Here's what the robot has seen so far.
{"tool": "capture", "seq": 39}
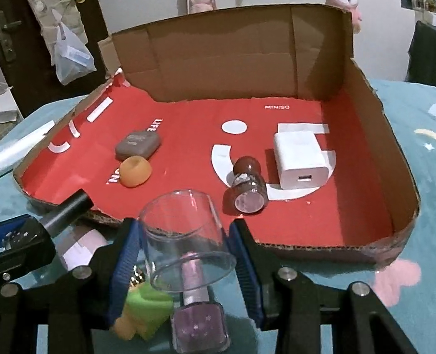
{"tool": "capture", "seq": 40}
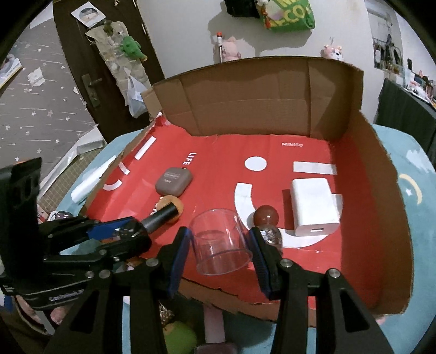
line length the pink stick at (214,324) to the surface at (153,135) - 319 millimetres.
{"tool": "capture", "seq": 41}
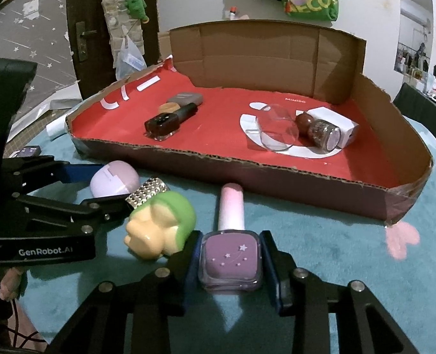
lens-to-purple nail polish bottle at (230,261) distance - 97 millimetres.
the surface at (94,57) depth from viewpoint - 841 millimetres.
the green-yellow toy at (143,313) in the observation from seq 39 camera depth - 133 millimetres.
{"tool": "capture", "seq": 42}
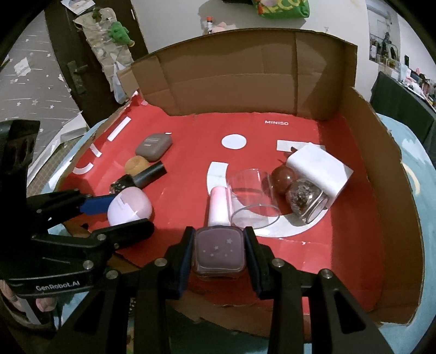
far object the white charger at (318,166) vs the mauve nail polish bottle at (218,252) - The white charger.
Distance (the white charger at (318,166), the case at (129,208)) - 171 millimetres.
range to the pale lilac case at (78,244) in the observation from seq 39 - 178 millimetres.
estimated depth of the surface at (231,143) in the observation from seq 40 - 288 millimetres.
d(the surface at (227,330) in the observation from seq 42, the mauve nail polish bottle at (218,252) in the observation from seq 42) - 49 millimetres.
